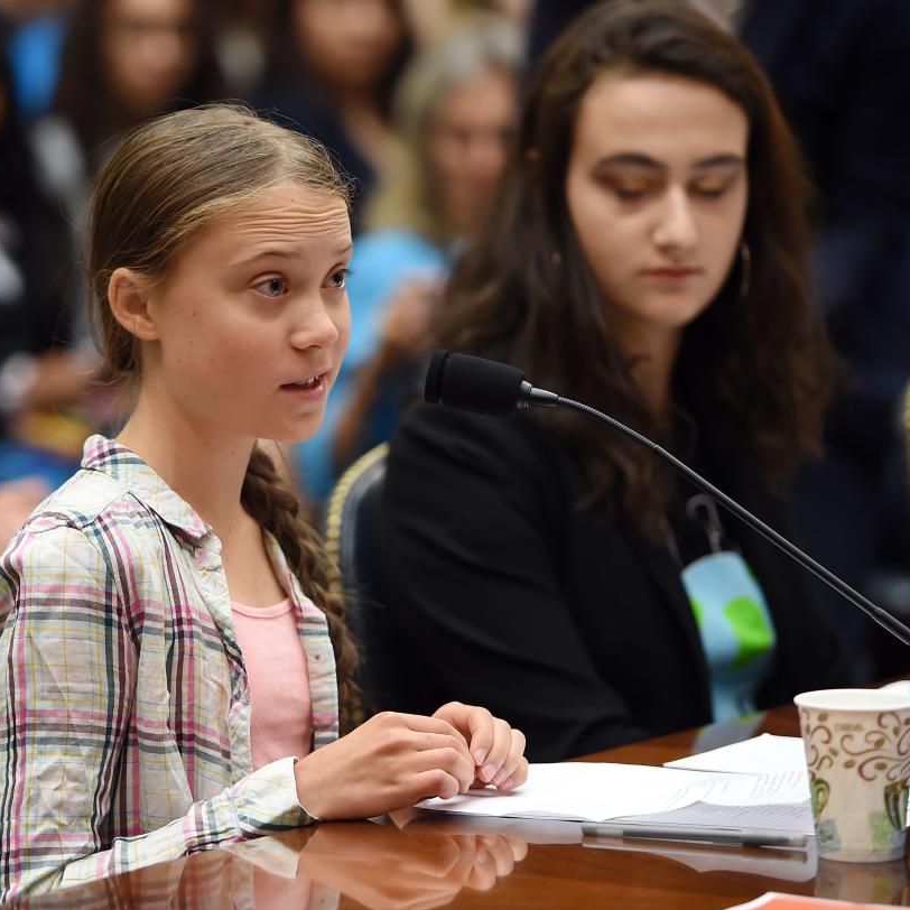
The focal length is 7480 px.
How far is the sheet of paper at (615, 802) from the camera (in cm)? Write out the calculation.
Opposite edges: (419, 805), (811, 822)
Physical size: about 26.0 cm
Size in the image = sqrt((811 - 419)^2 + (822 - 805)^2) = 392 px
Depth = focal length * physical size / size in the image = 7480 * 26.0 / 392 = 496.1 cm
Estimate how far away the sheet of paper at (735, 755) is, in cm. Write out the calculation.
Opposite edges: (663, 765), (806, 765)
Physical size: about 9.7 cm
Size in the image = 806 - 663 = 143 px
Depth = focal length * physical size / size in the image = 7480 * 9.7 / 143 = 507.4 cm
